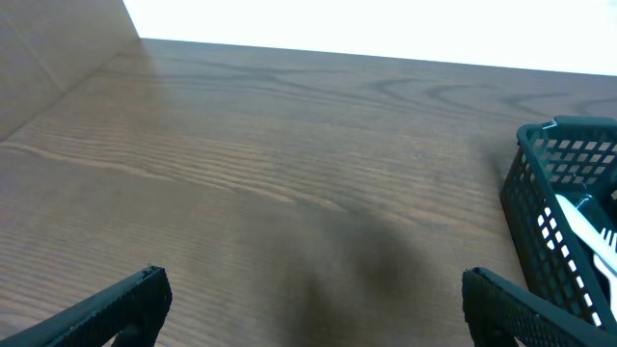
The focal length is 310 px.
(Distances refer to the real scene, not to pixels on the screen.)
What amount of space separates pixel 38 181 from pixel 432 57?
623 millimetres

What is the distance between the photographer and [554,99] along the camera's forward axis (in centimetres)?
46.2

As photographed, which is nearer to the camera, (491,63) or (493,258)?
(493,258)

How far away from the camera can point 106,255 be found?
325 mm

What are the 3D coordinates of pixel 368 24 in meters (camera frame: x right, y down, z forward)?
(0.098, -0.254, 0.529)

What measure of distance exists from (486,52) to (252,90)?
0.40 meters

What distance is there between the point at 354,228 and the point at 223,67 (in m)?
0.40

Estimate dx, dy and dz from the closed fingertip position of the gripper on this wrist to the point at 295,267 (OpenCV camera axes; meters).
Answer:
(-0.014, 0.058, 0.212)

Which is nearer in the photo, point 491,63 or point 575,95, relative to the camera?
point 575,95

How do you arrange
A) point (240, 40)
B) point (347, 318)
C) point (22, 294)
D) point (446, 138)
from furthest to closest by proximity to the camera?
point (240, 40) > point (446, 138) > point (22, 294) > point (347, 318)

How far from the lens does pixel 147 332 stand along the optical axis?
8.8 centimetres

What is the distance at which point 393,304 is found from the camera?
0.28m

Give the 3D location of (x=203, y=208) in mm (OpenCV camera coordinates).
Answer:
(-123, 40, 360)

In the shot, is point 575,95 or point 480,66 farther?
point 480,66

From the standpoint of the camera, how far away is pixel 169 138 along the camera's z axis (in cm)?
44.6

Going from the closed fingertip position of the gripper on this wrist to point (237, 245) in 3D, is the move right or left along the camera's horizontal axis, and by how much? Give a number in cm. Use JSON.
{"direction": "left", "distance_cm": 7.5}

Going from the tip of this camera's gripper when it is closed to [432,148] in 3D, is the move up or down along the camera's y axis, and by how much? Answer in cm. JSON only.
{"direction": "up", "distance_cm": 6.7}

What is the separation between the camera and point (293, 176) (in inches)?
15.18

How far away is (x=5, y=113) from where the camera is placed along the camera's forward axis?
46.1 cm

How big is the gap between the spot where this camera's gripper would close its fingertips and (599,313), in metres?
0.22

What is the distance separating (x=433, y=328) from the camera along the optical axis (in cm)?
26.5

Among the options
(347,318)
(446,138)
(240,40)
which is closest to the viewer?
(347,318)

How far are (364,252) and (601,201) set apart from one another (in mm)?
262

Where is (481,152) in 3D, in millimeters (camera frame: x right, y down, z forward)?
(218, -27, 398)

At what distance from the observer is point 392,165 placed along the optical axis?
1.283 feet

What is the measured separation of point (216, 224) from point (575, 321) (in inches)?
12.82

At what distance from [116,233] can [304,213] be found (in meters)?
0.21
